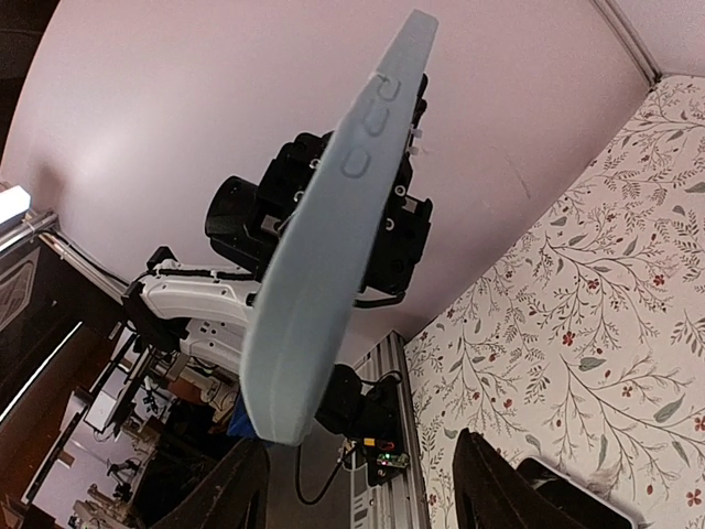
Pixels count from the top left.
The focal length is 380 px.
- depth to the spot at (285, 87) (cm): 54
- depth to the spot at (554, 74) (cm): 52
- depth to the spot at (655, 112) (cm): 43
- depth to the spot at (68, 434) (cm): 257
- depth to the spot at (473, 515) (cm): 8
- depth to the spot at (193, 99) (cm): 54
